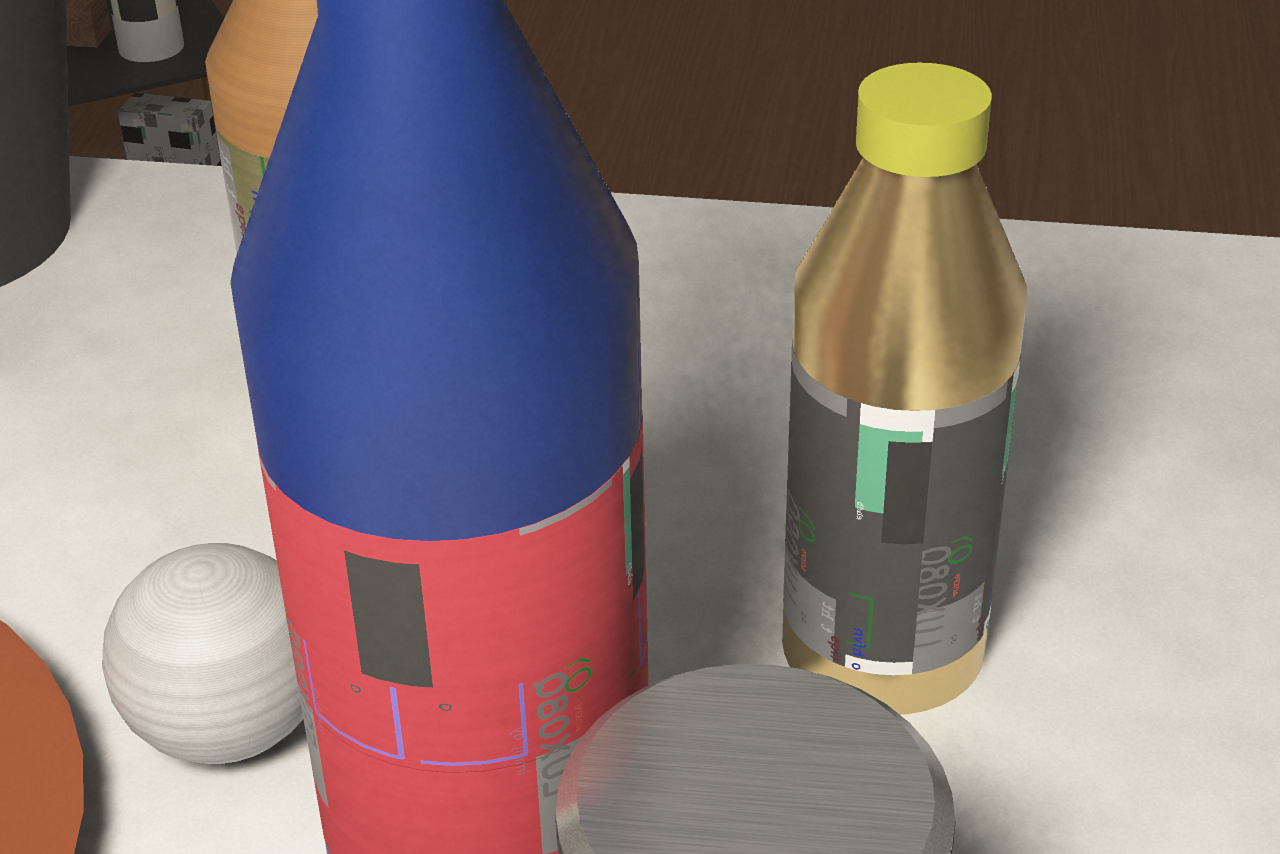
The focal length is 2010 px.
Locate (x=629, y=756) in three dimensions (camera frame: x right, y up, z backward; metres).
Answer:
(-0.002, -0.062, -0.379)

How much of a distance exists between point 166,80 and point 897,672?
143.3 cm

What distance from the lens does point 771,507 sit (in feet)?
1.994

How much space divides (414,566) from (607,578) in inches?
1.65

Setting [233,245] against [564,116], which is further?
[233,245]

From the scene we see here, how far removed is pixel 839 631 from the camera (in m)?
0.525

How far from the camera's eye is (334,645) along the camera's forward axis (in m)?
0.394

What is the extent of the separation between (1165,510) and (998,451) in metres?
0.128

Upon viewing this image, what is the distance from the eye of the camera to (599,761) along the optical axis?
378 mm

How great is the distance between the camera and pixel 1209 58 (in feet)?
7.847

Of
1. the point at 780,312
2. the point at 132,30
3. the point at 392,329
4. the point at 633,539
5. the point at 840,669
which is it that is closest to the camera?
the point at 392,329

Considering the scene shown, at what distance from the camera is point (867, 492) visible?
49.4 centimetres

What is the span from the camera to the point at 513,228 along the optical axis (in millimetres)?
344

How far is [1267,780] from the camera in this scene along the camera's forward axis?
517mm

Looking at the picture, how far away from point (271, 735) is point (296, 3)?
0.201 metres

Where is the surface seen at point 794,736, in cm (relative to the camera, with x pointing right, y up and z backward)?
(2.9, -5.9, -38.2)

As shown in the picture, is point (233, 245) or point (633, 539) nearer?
point (633, 539)

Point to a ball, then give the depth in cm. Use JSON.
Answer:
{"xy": [204, 655], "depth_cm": 49.3}
